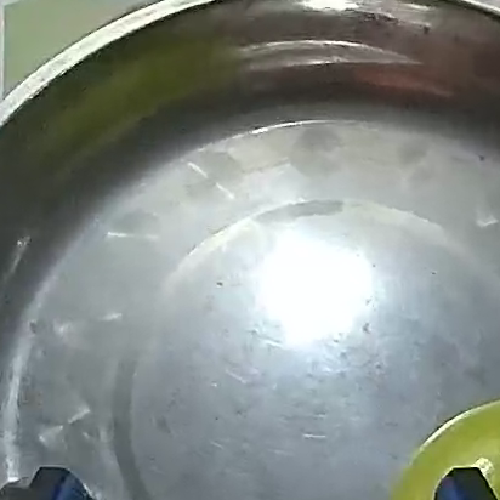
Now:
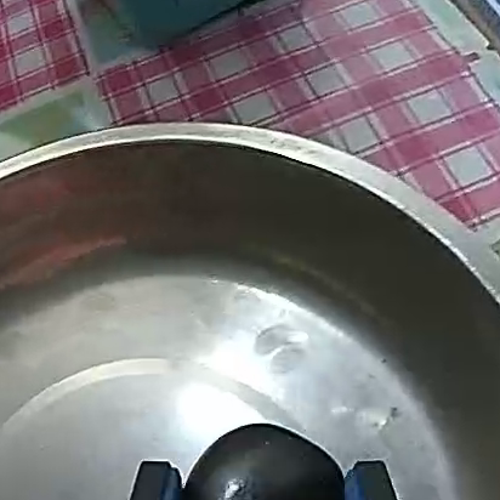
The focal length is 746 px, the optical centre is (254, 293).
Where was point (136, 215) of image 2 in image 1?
[377, 61]
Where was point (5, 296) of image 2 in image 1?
[218, 115]
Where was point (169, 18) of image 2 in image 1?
out of view
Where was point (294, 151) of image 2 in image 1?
out of view
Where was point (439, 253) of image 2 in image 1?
out of view
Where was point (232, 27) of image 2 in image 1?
out of view
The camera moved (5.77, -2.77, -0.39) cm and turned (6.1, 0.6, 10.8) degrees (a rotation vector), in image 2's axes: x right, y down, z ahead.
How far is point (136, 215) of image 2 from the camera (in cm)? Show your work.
Same point in image 1: (377, 61)
Lens distortion: too large to triangulate
Estimated depth ≈ 22.0 cm
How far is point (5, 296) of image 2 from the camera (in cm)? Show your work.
Same point in image 1: (218, 115)
Lens distortion: too large to triangulate
Estimated depth ≈ 22.6 cm
